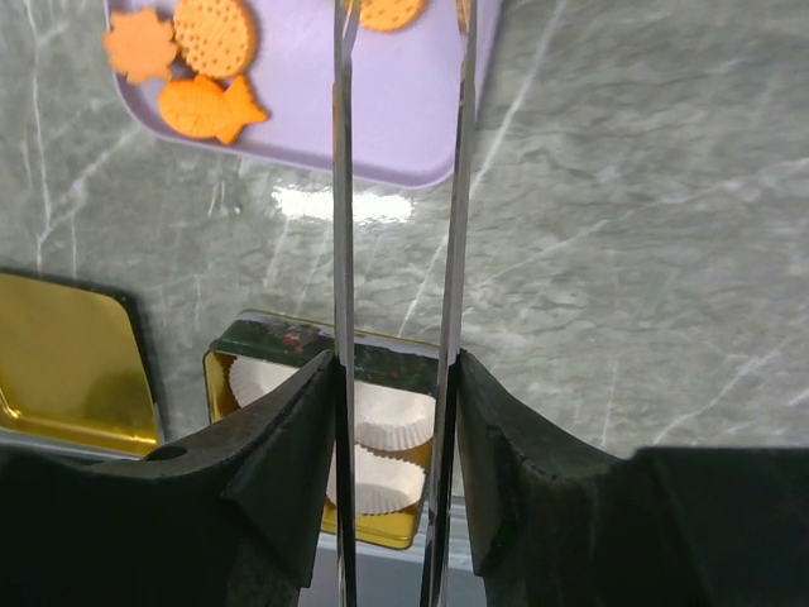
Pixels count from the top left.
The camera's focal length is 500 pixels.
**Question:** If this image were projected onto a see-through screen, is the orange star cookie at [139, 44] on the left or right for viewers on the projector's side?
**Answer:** Left

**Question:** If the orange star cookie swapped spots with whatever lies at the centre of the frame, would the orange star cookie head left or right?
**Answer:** Right

